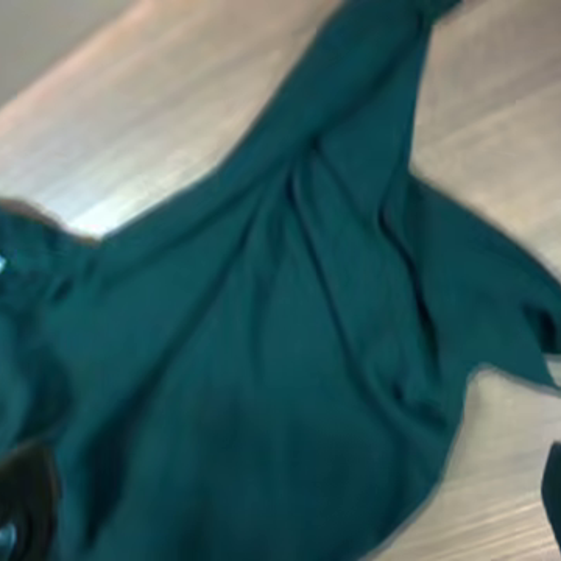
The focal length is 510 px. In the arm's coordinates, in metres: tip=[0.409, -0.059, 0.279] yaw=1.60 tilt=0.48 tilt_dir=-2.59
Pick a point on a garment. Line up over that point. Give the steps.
Garment: pixel (239, 351)
Spot straight below the gripper: (409, 322)
Offset right in the image ≈ -0.139 m
Offset up in the image ≈ -0.030 m
Image right, in the arm's axes = (cos(yaw), sin(yaw)) = (cos(1.60), sin(1.60)) = (-0.029, 1.000)
Image up, in the arm's axes = (-sin(yaw), cos(yaw)) = (-1.000, -0.029)
Move = offset right * image right + offset up * image up = -0.139 * (-0.029, 1.000) + (-0.030) * (-1.000, -0.029) = (0.034, -0.138) m
Goal = tip + move = (0.409, -0.059) + (0.034, -0.138) = (0.443, -0.197) m
Length of the move = sqrt(0.034^2 + (-0.138)^2) = 0.142 m
Lined up to begin with (within 0.02 m)? 0.142 >= 0.02, so no
